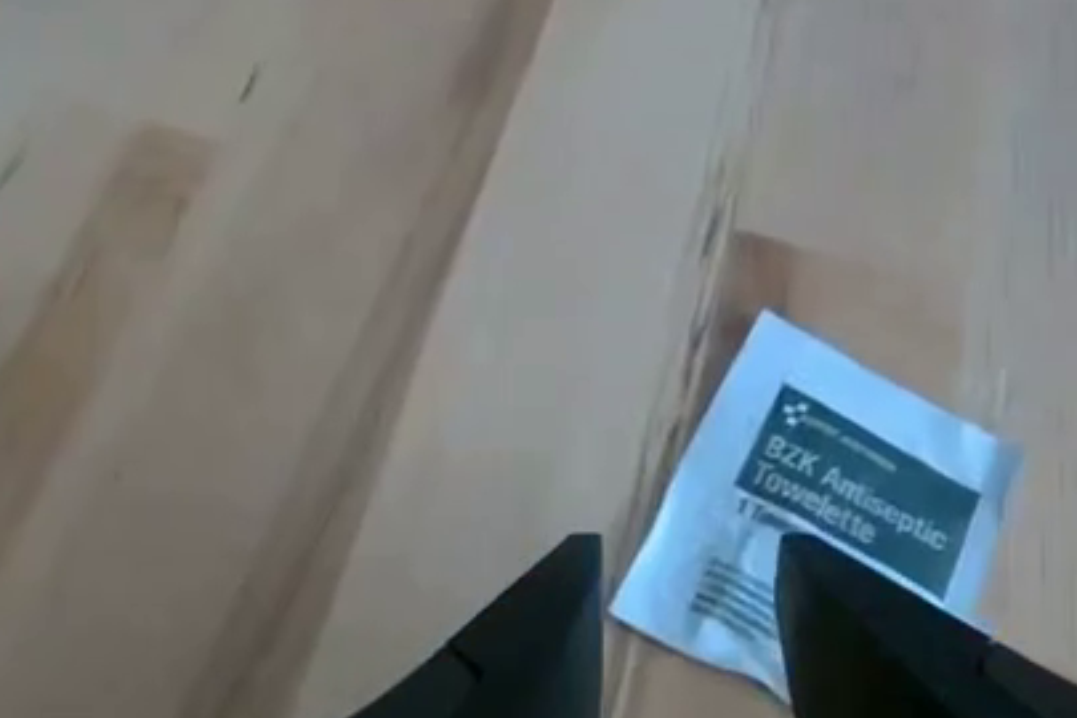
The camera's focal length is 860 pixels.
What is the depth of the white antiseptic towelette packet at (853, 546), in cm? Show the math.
Real size ~ 4.9 cm
Edges: (681, 460), (973, 606)
Size in the image = sqrt((973 - 681)**2 + (606 - 460)**2) = 326 px
Depth = focal length * real size / size in the image = 860 * 4.9 / 326 = 12.9 cm
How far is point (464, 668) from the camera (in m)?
0.070
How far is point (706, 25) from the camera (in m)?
0.171
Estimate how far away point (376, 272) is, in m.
0.140
